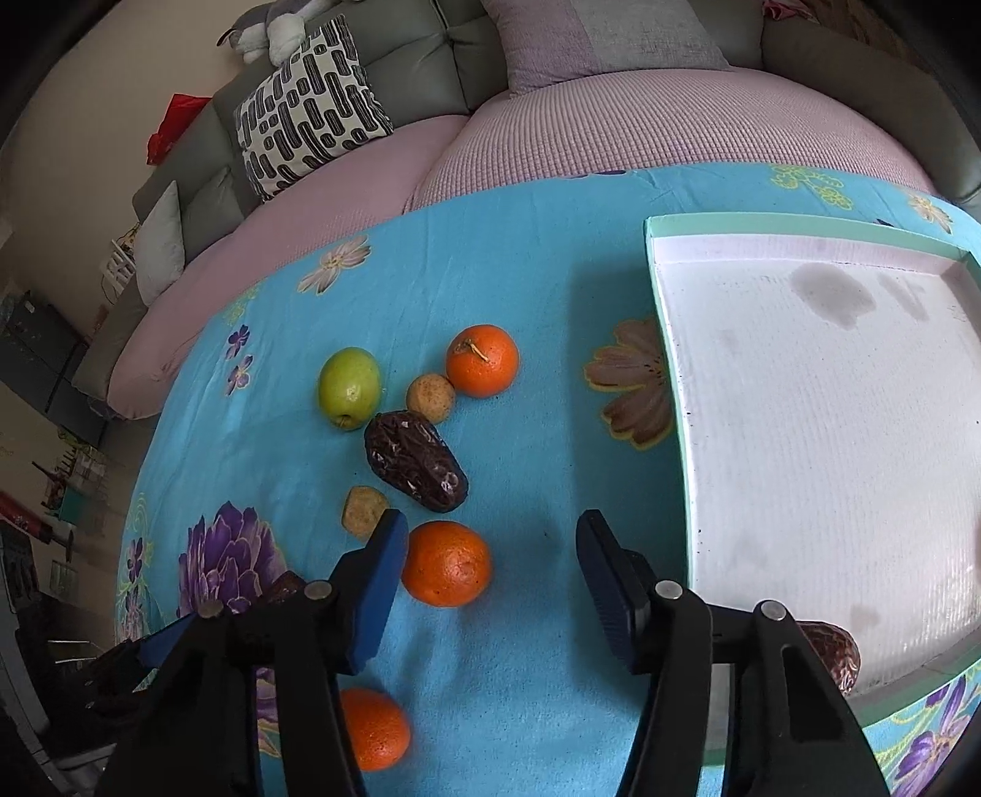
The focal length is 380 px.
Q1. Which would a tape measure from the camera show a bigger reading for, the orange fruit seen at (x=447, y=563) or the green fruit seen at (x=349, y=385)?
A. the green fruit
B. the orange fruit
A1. A. the green fruit

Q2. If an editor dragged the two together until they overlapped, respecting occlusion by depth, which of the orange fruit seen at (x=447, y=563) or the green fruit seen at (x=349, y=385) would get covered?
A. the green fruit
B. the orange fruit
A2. A. the green fruit

